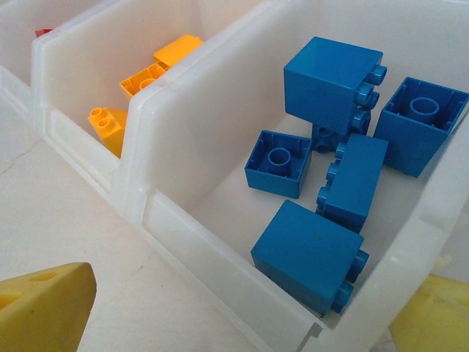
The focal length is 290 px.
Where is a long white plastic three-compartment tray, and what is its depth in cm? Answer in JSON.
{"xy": [176, 221], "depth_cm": 12.8}
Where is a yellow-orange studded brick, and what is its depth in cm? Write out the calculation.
Position in the image: (139, 77)
Opposite edges: (123, 91), (159, 66)
Apparent size = sqrt((159 - 123)^2 + (91 - 66)^2) = 44 px
True size: about 3.4 cm
Depth = focal length * true size / apparent size = 290 * 3.4 / 44 = 22.4 cm
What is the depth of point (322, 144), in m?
0.179
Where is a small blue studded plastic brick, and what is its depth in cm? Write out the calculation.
Position in the image: (315, 253)
Opposite edges: (262, 234), (345, 277)
Apparent size = sqrt((345 - 262)^2 + (277 - 234)^2) = 93 px
True size: about 3.7 cm
Depth = focal length * true size / apparent size = 290 * 3.7 / 93 = 11.5 cm
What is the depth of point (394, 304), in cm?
8.5
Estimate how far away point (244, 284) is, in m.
0.107
